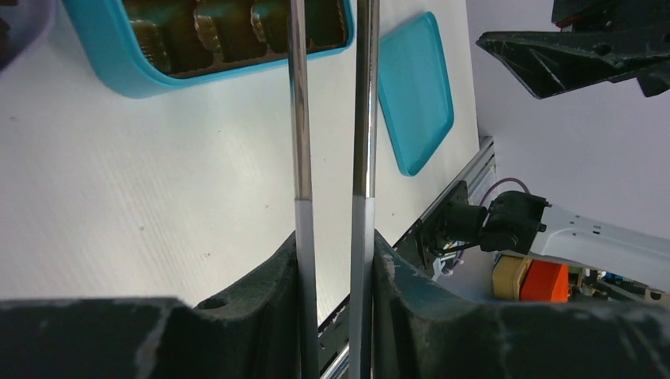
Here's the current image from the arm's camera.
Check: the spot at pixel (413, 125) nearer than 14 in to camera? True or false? false
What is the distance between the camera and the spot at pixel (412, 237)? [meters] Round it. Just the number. 0.51
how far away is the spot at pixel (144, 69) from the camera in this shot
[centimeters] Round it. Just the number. 17
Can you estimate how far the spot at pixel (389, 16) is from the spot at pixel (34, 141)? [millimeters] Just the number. 386
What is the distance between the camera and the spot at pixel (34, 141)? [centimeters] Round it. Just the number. 18
